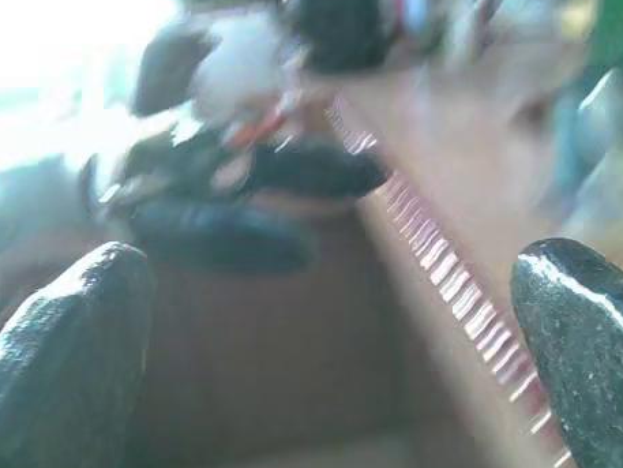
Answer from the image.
Query: Find which of the spot at 52,332 and the spot at 622,214 lies farther from the camera. Return JSON.
Result: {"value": "spot at 622,214"}
Query: Which has the larger depth value, the spot at 577,355 or the spot at 281,17? Return JSON.
Result: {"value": "spot at 281,17"}
Query: Order the spot at 582,434 and the spot at 318,36 by distance to the camera: which is closest? Return JSON.
Result: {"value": "spot at 582,434"}
Query: How far does the spot at 432,266 lie from the point of view of this shot, in cm? Return JSON.
Result: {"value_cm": 37.1}
Query: how far is it the spot at 281,17 to the spot at 622,214
I need it in cm. Return JSON.
Result: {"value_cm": 72.9}
